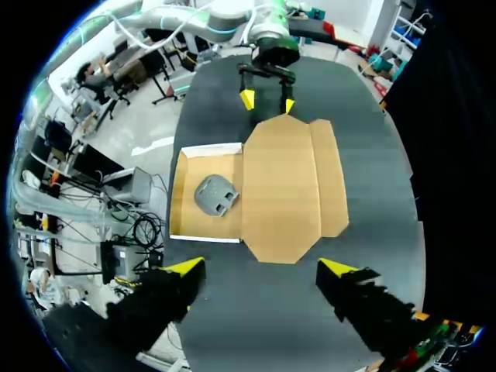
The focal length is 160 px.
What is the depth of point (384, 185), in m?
0.341
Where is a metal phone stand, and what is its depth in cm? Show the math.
Position in the image: (215, 194)
Opposite edges: (202, 210), (228, 180)
Span in pixels = sqrt((228 - 202)**2 + (210 - 180)**2) = 40 px
True span ~ 8.3 cm
Depth = focal length * true span / span in pixels = 160 * 8.3 / 40 = 33.2 cm
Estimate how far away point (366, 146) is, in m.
0.371
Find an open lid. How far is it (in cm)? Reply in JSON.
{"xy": [291, 187], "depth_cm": 25.0}
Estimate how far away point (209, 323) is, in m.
0.271
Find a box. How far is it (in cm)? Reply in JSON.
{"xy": [187, 213], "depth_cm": 33.3}
